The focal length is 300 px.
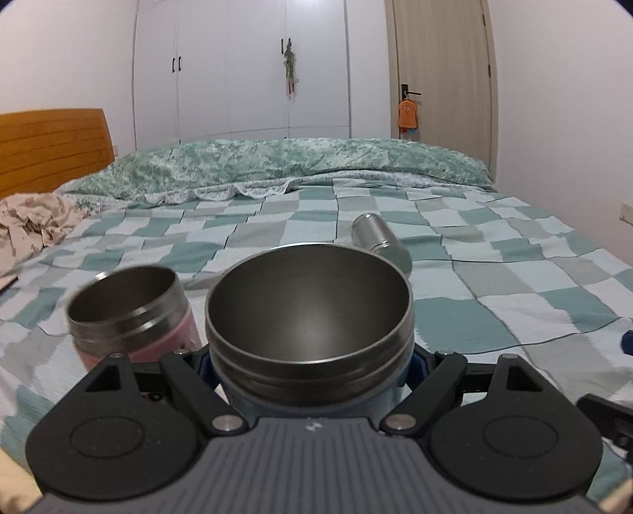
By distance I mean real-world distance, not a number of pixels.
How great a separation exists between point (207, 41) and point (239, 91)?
52.4cm

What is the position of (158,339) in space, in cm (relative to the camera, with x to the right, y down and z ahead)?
(-7.9, 3.7, 12.8)

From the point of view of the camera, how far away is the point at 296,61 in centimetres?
171.4

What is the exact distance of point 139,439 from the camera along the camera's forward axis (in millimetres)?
46

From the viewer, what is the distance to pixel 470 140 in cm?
191.1

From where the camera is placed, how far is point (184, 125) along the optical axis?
189.5 centimetres

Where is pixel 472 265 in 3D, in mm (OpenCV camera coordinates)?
(232, 2, 400)

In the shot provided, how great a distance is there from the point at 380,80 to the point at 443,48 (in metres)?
0.609

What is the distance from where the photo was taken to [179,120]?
6.161 ft

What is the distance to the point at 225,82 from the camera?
176.9 cm

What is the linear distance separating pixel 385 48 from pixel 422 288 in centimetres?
206.3

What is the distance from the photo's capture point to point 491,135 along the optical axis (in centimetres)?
188.1

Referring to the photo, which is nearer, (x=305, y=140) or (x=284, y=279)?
(x=284, y=279)

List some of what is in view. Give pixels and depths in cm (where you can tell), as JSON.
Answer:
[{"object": "pink cup", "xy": [130, 311]}, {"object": "light blue cup", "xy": [310, 316], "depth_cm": 15.3}]

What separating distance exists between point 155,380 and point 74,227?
93.1 cm

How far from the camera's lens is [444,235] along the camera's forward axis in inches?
20.39

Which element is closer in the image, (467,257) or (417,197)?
(467,257)

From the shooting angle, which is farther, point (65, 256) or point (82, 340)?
point (65, 256)
